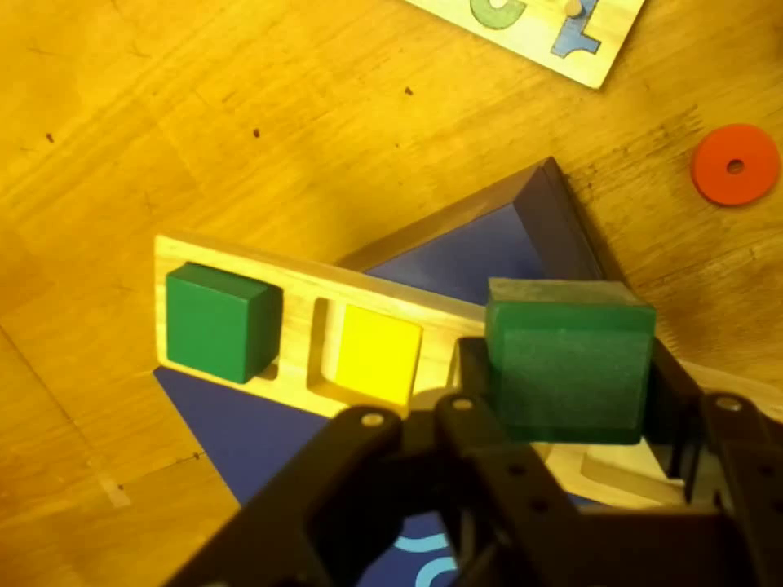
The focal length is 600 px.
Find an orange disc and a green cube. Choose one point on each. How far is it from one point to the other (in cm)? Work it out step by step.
Orange disc: at (734, 168), depth ≈ 27.6 cm
Green cube: at (223, 306), depth ≈ 19.8 cm
Difference in the image plane ≈ 21.5 cm
Depth difference = 27.6 - 19.8 = 7.8 cm
Straight-line distance = sqrt(difference in the image plane^2 + depth difference^2) = sqrt(21.5^2 + 7.8^2) = 22.9 cm
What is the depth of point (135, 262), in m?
0.385
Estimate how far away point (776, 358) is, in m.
0.307
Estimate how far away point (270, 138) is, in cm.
33.3
